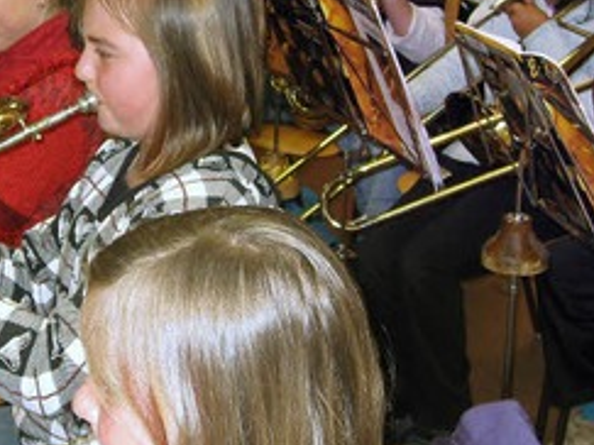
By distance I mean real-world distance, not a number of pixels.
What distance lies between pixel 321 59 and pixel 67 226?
74 cm

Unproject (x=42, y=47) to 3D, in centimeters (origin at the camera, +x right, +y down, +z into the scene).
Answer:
(-47, -33, 273)

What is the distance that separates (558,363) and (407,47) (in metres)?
0.82

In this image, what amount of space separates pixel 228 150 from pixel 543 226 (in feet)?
4.33

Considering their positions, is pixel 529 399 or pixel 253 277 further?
pixel 529 399

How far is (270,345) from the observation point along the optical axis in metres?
1.30

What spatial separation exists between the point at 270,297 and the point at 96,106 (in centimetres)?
100

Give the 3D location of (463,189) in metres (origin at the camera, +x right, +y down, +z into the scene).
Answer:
(0.34, -0.07, 3.17)

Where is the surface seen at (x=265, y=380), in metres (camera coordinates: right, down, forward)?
(-0.03, 0.14, 1.31)

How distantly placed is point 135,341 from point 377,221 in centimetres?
185

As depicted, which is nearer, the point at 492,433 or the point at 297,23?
the point at 492,433

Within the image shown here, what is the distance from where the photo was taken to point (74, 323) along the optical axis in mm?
1951

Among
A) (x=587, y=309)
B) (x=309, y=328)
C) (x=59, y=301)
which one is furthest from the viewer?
(x=587, y=309)

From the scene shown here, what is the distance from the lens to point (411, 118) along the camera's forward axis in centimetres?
253

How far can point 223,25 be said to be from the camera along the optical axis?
2102mm

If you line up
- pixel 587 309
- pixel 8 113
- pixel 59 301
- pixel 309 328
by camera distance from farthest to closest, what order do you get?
pixel 587 309 > pixel 8 113 > pixel 59 301 > pixel 309 328

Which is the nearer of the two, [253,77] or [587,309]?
[253,77]

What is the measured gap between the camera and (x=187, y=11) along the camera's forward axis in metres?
2.08

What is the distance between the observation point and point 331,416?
4.34ft

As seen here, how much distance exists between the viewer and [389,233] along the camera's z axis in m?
3.23

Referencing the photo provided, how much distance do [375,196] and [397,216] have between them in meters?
0.51

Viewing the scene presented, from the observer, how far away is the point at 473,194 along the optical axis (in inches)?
128

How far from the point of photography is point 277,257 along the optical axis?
1347 mm
